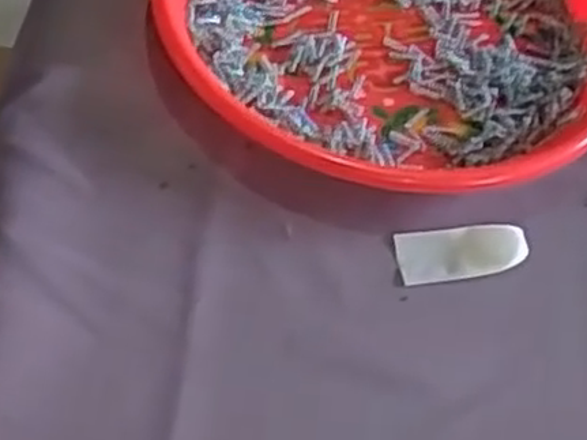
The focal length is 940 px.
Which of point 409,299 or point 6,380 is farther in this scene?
point 409,299

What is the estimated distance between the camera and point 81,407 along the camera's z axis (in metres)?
0.36

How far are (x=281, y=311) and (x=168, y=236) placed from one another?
2.35 inches

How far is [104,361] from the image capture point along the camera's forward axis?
0.38 metres

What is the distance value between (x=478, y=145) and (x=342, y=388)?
14.1cm

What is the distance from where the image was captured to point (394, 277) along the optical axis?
413 mm

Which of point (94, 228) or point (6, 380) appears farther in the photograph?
point (94, 228)

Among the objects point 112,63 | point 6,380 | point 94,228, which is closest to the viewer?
point 6,380

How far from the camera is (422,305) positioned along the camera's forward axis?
407 millimetres

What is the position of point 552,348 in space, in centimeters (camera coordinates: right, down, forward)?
(10.6, 5.2, 39.5)

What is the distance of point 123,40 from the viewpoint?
0.47 m

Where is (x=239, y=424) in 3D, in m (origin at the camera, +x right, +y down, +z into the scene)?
(-0.022, 0.079, 0.367)

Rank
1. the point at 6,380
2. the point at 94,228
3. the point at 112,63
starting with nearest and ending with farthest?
the point at 6,380
the point at 94,228
the point at 112,63

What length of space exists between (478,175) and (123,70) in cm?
17.4

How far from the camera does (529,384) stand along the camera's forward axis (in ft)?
1.26

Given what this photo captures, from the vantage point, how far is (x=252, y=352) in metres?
0.39

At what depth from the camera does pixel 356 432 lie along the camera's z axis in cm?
37.1

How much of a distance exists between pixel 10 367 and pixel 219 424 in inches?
3.42

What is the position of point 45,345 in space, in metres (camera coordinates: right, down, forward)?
(-0.100, 0.051, 0.377)

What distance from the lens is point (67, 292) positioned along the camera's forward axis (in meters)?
0.39

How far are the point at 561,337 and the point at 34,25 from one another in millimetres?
298

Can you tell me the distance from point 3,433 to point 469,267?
0.674ft
